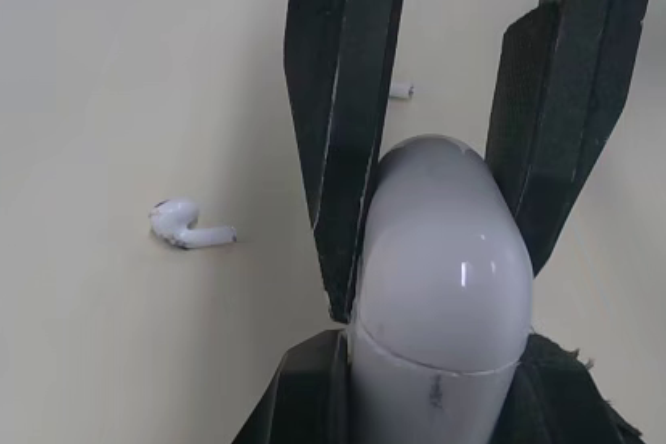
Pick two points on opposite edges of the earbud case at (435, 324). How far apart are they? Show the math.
Physical size ≈ 2.0 cm
Opposite edges: (353, 309), (527, 341)
Size in pixels = √((527 - 353)² + (341 - 309)²) = 177 px
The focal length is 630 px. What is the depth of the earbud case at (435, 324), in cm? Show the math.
Distance from the camera = focal length × physical size / size in pixels = 630 × 2.0 / 177 = 7.1 cm
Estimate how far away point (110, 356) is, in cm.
19.9
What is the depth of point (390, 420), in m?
0.073
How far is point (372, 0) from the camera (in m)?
0.083
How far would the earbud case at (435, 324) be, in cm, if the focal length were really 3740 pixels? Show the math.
Distance from the camera = focal length × physical size / size in pixels = 3740 × 2.0 / 177 = 42.3 cm
